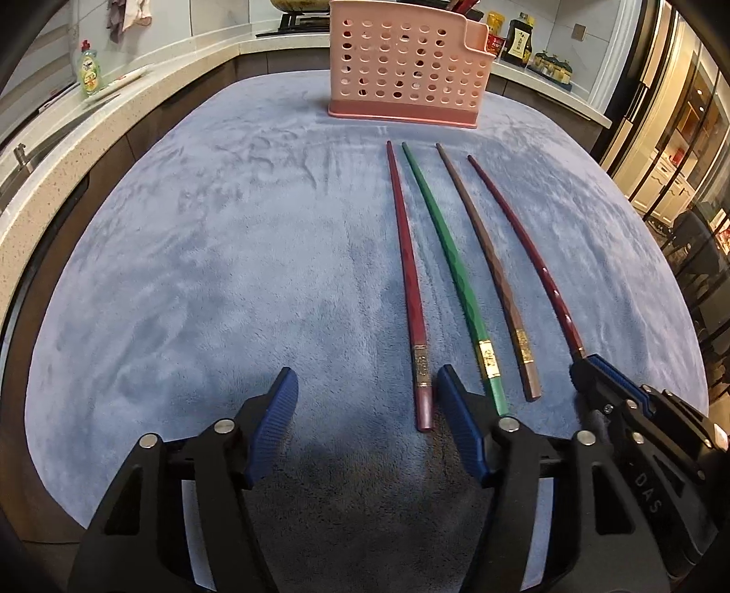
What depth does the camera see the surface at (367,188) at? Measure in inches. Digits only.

7.7

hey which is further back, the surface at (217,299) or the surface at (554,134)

surface at (554,134)

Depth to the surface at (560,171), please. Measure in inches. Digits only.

10.2

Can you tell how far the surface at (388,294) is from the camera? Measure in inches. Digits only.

5.8

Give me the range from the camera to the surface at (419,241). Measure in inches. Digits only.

6.7

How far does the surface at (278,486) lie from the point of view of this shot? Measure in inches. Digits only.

3.7

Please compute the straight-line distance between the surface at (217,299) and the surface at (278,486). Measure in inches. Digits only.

3.9

